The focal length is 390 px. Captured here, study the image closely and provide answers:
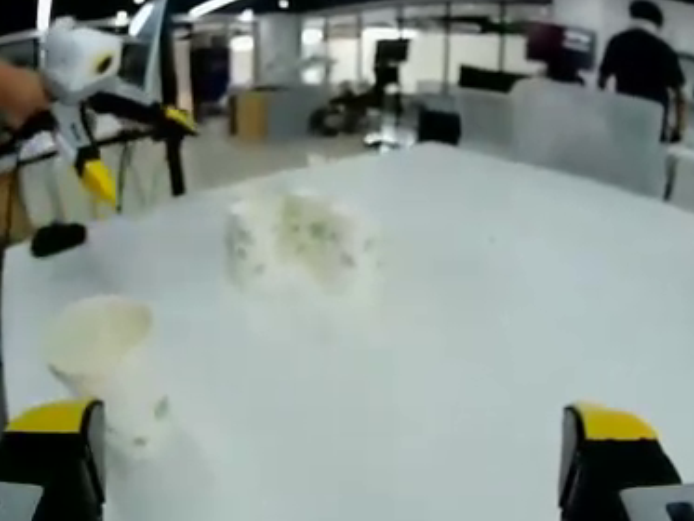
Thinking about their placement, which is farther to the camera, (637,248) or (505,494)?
(637,248)

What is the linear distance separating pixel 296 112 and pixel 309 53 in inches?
36.75

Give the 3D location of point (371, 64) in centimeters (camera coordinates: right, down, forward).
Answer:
(36.0, -271.8, 499.0)

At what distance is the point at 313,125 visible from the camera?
5.29 metres

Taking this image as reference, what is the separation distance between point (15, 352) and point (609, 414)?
43.2 cm

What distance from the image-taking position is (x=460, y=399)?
0.897 feet

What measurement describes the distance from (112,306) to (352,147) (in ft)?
15.89

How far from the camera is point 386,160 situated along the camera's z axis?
98.0 centimetres

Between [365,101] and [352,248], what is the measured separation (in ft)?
17.41

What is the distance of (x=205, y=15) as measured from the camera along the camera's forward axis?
181.02 inches

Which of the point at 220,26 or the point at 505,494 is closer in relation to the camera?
the point at 505,494

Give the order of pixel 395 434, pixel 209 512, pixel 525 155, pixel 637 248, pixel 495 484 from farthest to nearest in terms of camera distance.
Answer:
1. pixel 525 155
2. pixel 637 248
3. pixel 395 434
4. pixel 495 484
5. pixel 209 512

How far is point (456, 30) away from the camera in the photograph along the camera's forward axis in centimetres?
467.7

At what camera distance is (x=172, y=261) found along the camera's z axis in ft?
1.50

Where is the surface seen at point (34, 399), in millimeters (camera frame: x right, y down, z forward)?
(-249, 118, 229)

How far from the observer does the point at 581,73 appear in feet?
7.81

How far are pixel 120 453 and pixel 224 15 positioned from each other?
5.93 metres

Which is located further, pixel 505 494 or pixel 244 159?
pixel 244 159

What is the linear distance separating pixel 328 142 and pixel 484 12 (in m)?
2.92

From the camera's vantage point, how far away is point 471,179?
0.85 m

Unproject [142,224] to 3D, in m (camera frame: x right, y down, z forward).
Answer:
(-0.327, -0.055, 0.569)

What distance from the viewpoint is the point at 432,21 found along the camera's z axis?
4736mm

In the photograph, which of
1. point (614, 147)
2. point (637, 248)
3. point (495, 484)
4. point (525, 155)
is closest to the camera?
point (495, 484)
